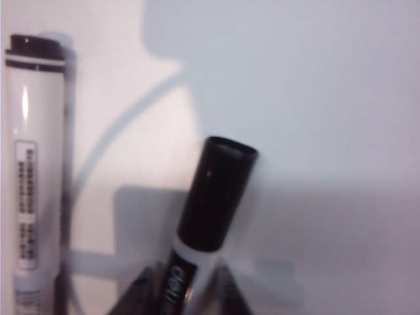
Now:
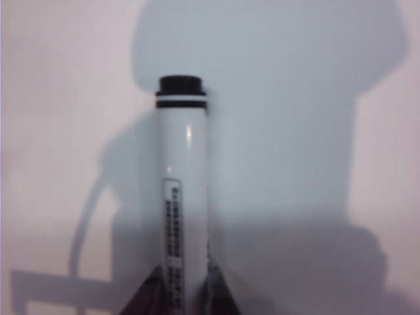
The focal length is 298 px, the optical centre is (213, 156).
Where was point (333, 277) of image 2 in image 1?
hidden
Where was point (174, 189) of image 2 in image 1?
[28, 151]
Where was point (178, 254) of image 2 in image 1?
[31, 211]
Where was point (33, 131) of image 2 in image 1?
out of view
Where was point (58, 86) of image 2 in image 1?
out of view
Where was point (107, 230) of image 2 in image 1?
out of view
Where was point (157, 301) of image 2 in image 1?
on the gripper
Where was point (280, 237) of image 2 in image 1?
[150, 206]
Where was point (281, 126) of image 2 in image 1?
[154, 99]
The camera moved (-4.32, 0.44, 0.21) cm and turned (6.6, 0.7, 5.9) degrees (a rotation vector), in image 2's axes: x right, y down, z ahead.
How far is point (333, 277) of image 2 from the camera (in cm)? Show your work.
Match in image 1: hidden, so can't triangulate
Depth by eye ≈ 9.8 cm
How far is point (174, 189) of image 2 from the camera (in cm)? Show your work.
Match in image 1: (28, 151)
Lens distortion: small
Without the rotation = (28, 151) rotated by (-6.6, -0.7, -5.9) degrees = (24, 205)
Parallax in x = 24 - 174 = -150 px
Pixels from centre = 24 - 213 = -189 px
Depth = (focal length × move right - pixels from centre × move ahead) / parallax = (298 × (-4.32) - (-189) × 0.21) / (-150) = (-1287.36 - (-39.69)) / (-150) = -1247.67 / (-150) = 8.3 cm
